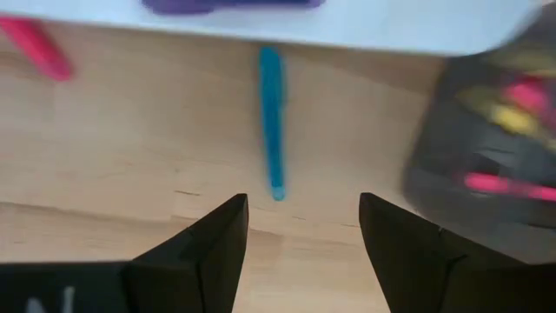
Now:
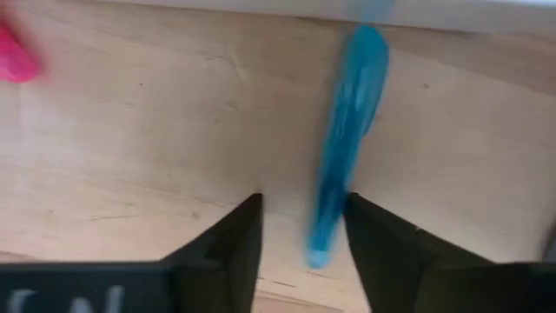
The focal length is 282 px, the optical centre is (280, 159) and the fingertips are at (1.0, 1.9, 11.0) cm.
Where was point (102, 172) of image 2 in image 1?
[108, 143]
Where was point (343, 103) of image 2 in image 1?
[265, 91]
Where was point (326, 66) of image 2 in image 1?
[249, 68]
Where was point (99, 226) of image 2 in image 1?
[106, 181]
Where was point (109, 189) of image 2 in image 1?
[113, 155]
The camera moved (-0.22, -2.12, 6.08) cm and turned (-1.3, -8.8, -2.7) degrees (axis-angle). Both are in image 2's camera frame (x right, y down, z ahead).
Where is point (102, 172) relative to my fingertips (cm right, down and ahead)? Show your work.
Same point in image 1: (108, 143)
Lens distortion: small
Corrected for the turn = (108, 143) rotated by (1.3, 8.8, 2.7) degrees = (163, 131)
Disparity in x = 163 - 102 = 61 px
Pixels from centre = 163 - 280 = -117 px
Depth = (focal length * move right - pixels from centre * move ahead) / disparity = (282 * (-0.22) - (-117) * 6.08) / 61 = (-62.04 - (-711.36)) / 61 = 649.32 / 61 = 10.6 cm
Right of the camera = (x - centre x) * depth / focal length = (102 - 280) * 10.6 / 282 = -6.7 cm
Down from the camera = (y - centre y) * depth / focal length = (172 - 159) * 10.6 / 282 = 0.5 cm
Offset = (right, down, depth) - fingertips = (-6.7, 0.5, 10.6) - (1.0, 1.9, 11.0) = (-7.7, -1.4, -0.4) cm
Between the fingers? no
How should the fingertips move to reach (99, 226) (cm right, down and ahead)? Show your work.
Same point in image 1: (106, 181)
Lens distortion: small
Corrected for the turn = (106, 181) rotated by (1.3, 8.8, 2.7) degrees = (161, 167)
Disparity in x = 161 - 99 = 62 px
Pixels from centre = 161 - 280 = -119 px
Depth = (focal length * move right - pixels from centre * move ahead) / disparity = (282 * (-0.22) - (-119) * 6.08) / 62 = (-62.04 - (-723.52)) / 62 = 661.48 / 62 = 10.7 cm
Right of the camera = (x - centre x) * depth / focal length = (99 - 280) * 10.7 / 282 = -6.9 cm
Down from the camera = (y - centre y) * depth / focal length = (226 - 159) * 10.7 / 282 = 2.5 cm
Offset = (right, down, depth) - fingertips = (-6.9, 2.5, 10.7) - (1.0, 1.9, 11.0) = (-7.9, 0.6, -0.3) cm
Between the fingers? no
